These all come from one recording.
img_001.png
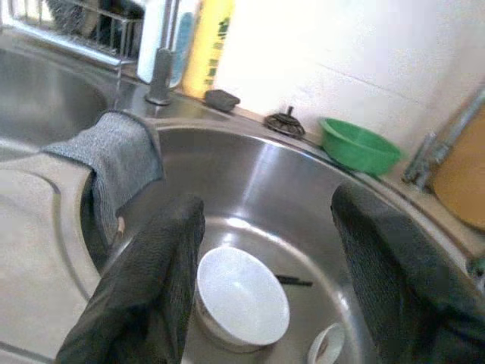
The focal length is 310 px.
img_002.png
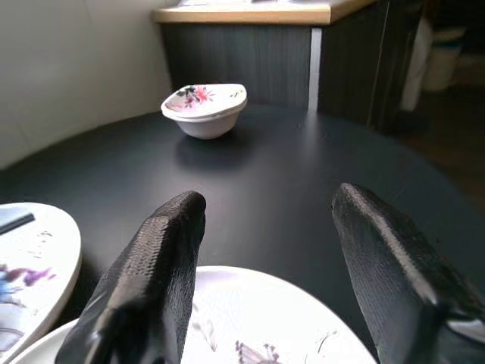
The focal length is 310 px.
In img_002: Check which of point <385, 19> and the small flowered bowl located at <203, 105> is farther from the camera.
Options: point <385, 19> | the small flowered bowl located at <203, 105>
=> point <385, 19>
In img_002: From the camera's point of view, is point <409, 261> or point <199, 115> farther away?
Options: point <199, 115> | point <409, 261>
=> point <199, 115>
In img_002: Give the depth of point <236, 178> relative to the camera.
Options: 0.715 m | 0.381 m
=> 0.381 m
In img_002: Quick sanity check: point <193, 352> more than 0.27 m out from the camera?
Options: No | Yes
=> No
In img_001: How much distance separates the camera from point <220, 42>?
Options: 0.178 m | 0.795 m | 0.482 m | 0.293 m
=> 0.482 m
